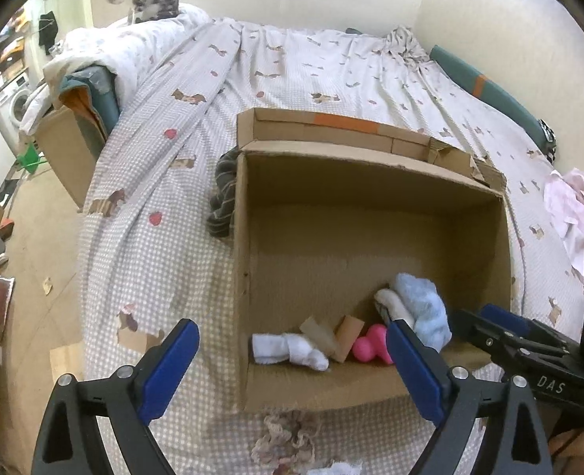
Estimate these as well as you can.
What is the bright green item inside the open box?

There is no bright green item in the box; the brightly coloured one is pink.

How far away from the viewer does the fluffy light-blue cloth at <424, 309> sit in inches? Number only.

7.9

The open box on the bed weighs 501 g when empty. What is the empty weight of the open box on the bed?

The open box weighs 501 g when empty.

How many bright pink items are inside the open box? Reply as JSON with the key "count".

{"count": 1}

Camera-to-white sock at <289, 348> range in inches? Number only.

8.5

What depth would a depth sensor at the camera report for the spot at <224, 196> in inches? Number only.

10.9

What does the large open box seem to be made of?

Brown cardboard

